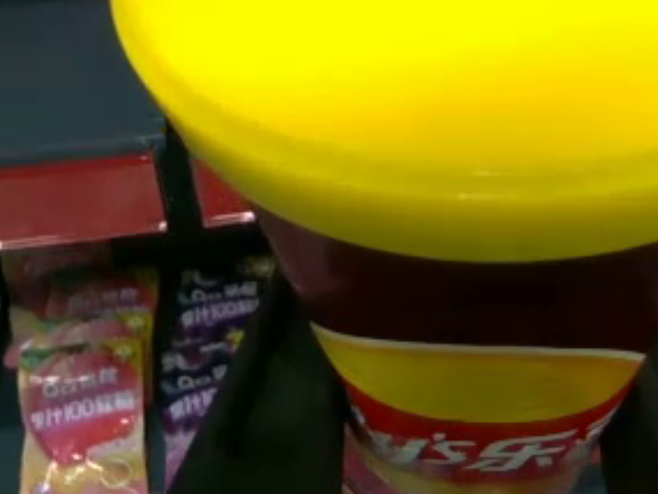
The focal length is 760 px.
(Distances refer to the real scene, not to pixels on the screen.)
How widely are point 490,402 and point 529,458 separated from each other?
16 millimetres

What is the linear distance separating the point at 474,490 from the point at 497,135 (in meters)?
0.055

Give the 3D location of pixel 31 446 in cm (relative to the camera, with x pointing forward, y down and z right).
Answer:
(70.2, 18.1, -26.5)

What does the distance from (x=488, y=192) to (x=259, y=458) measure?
0.040m

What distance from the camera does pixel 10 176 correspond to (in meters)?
0.372

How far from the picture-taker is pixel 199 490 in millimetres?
73

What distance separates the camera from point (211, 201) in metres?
0.384

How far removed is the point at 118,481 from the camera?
2.241 feet

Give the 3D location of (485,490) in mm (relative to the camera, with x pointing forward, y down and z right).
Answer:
(90, 30, 20)

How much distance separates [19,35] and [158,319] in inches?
15.57

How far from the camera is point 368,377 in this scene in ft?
0.247

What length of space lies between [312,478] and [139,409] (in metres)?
0.670

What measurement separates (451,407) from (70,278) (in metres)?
0.796

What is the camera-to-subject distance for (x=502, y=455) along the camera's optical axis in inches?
3.23

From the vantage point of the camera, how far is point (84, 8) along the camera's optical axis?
18.33 inches

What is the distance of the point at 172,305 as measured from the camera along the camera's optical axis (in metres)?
0.800

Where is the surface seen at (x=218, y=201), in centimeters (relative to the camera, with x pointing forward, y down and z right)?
(38.3, -2.2, -5.4)

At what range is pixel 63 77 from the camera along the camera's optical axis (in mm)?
418
